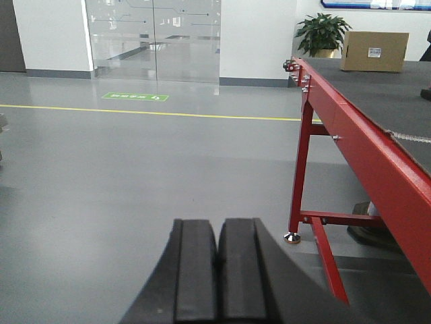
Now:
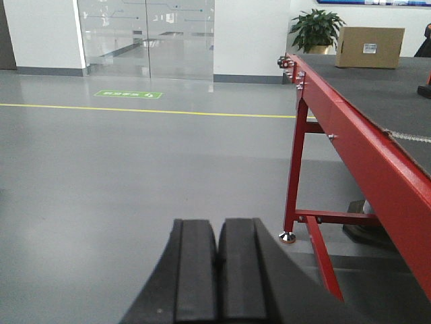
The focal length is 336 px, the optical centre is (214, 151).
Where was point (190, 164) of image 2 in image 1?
[196, 165]
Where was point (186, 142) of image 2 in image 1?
[192, 144]
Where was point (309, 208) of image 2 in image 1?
[314, 209]
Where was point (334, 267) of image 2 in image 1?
[339, 268]
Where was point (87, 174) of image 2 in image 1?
[95, 174]
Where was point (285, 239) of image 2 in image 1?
[290, 239]
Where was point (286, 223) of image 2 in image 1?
[291, 224]
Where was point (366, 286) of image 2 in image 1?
[370, 287]
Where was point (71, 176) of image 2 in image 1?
[80, 176]
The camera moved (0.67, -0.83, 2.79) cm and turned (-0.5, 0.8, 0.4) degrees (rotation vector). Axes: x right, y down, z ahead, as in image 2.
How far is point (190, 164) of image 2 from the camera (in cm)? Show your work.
Match in image 1: (196, 165)
Lens distortion: small
Without the rotation = (196, 165) rotated by (0.5, -0.8, -0.4) degrees = (191, 162)
Shift in y = 162 - 164 = -2 px, too small to triangulate
Depth: about 221.6 cm
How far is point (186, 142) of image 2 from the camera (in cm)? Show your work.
Match in image 1: (192, 144)
Lens distortion: small
Without the rotation = (192, 144) rotated by (0.5, -0.8, -0.4) degrees = (187, 141)
Shift in x = 187 - 186 = 1 px, too small to triangulate
Depth: about 256.5 cm
